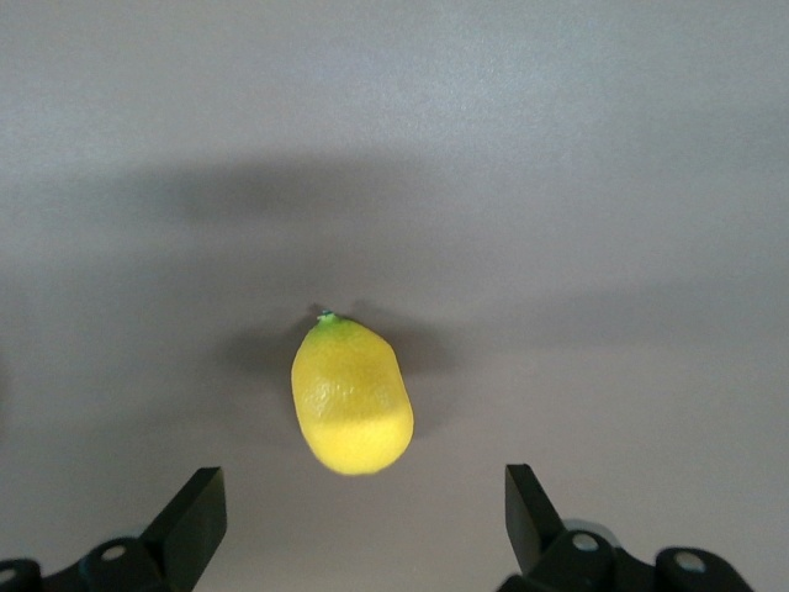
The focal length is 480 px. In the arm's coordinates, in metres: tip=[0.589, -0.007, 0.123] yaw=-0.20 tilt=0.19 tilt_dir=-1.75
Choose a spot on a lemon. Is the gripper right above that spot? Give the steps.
Lemon: pixel (354, 413)
Going straight down, the gripper lands at: (373, 371)
Offset right in the image: about -0.010 m
Offset up in the image: about -0.018 m
Image right, in the arm's axes = (cos(yaw), sin(yaw)) = (cos(-0.20), sin(-0.20)) = (0.980, -0.199)
Image up, in the arm's axes = (-sin(yaw), cos(yaw)) = (0.199, 0.980)
Move = offset right * image right + offset up * image up = -0.010 * (0.980, -0.199) + (-0.018) * (0.199, 0.980) = (-0.013, -0.016) m
New position = tip + move = (0.589, -0.007) + (-0.013, -0.016) = (0.576, -0.023) m
Length of the move = sqrt((-0.013)^2 + (-0.016)^2) = 0.021 m
Lined up (within 0.02 m)? 0.021 >= 0.02, so no
